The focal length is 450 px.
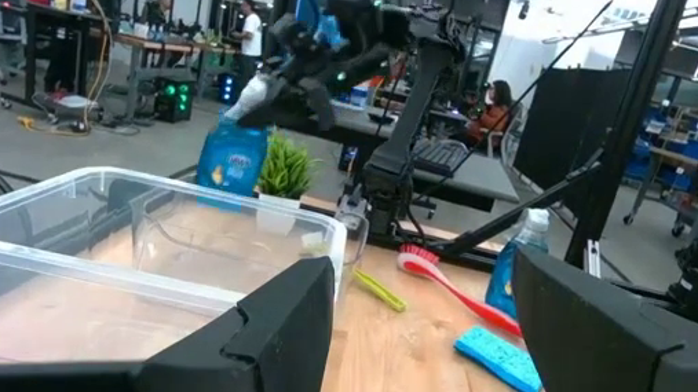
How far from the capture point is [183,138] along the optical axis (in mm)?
4659

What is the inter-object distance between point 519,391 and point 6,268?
47.3 centimetres

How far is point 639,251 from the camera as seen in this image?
357.5cm

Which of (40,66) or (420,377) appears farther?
(40,66)

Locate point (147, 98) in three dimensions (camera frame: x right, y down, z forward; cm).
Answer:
(-218.4, -106.8, 496.1)

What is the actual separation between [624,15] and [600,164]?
490.7cm

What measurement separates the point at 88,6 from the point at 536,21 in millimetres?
4592

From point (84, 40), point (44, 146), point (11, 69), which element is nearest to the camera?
point (44, 146)

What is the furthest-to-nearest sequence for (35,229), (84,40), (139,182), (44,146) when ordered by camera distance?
(84,40) > (44,146) > (139,182) > (35,229)

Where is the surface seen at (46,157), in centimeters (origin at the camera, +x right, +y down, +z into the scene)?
(-217.4, -27.9, 331.7)

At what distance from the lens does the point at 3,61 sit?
190.12 inches

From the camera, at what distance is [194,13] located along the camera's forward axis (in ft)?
16.482

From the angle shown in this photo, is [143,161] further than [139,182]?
Yes

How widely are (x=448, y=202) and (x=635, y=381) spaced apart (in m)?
1.141

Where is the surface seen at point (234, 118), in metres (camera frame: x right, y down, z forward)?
(-0.134, -0.091, 0.532)

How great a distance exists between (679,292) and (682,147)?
461.7 centimetres

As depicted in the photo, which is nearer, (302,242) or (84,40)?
(302,242)

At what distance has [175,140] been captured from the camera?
4458 mm

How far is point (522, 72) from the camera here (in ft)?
16.486

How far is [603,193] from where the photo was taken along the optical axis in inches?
28.50

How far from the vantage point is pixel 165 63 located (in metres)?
4.970

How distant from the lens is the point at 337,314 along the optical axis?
1.831 ft

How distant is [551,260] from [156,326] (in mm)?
258
